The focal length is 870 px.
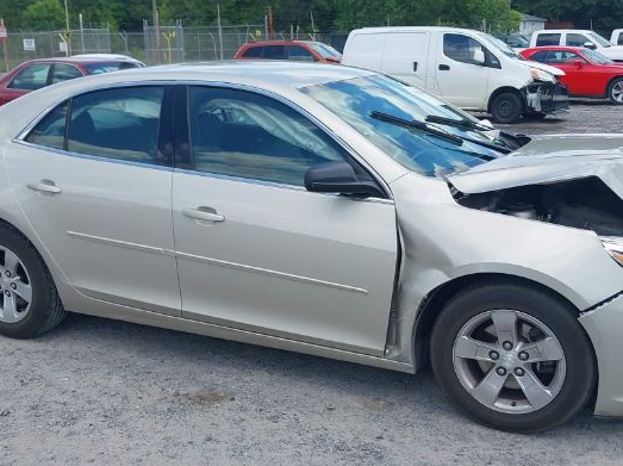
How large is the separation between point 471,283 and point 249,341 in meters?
1.26

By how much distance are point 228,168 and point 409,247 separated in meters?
1.09

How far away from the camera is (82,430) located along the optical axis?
4.13 meters

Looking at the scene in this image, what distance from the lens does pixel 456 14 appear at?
44571 millimetres

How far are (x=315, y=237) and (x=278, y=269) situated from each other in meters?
0.27

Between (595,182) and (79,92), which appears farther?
(79,92)

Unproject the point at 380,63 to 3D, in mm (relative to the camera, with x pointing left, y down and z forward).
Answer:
(-1386, -3389, 17692)

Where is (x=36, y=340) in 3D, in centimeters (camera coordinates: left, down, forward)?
(168, 66, 531)

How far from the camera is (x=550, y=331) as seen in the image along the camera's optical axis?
12.3 ft

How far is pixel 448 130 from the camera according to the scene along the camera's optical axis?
5.02 m

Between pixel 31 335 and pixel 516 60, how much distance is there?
1453cm

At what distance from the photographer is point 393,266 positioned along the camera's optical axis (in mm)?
4042

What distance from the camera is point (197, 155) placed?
15.2 ft

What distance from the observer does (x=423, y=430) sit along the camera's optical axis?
407 cm

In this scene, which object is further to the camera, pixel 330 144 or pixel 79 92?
pixel 79 92

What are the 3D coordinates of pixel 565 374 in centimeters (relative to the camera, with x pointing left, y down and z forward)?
(-110, 62, 378)

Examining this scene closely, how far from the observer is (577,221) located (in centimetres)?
416

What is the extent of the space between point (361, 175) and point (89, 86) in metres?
1.89

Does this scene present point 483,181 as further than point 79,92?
No

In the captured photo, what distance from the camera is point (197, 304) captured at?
4638 millimetres

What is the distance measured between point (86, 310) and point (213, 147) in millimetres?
1282
